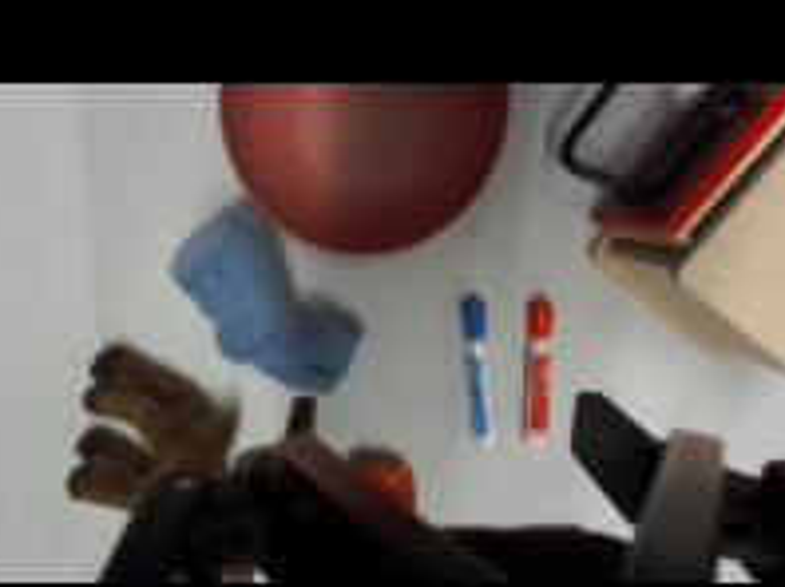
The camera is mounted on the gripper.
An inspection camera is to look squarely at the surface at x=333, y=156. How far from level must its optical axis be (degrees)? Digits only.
89
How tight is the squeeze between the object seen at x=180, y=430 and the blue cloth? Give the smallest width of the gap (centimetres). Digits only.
5.0
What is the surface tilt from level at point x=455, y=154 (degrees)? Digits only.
56
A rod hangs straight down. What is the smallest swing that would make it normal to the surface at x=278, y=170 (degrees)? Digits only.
56
